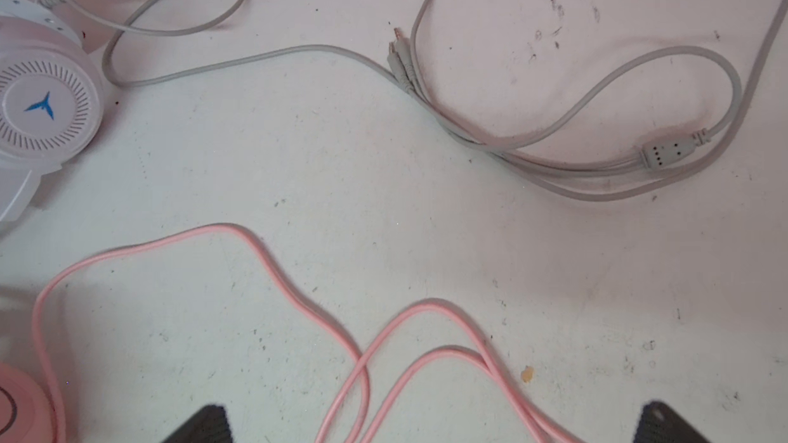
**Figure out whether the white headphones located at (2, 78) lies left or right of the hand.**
The answer is left.

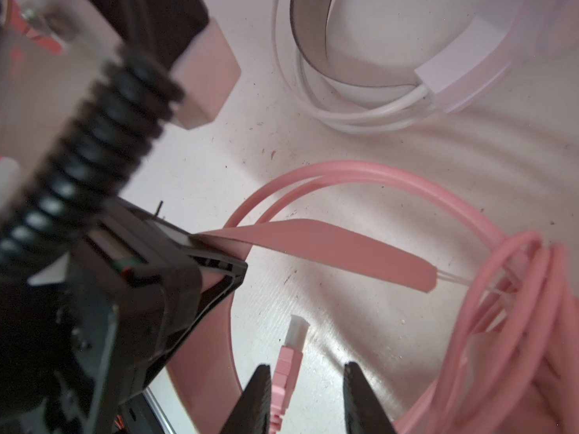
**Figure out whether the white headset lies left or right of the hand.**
The answer is right.

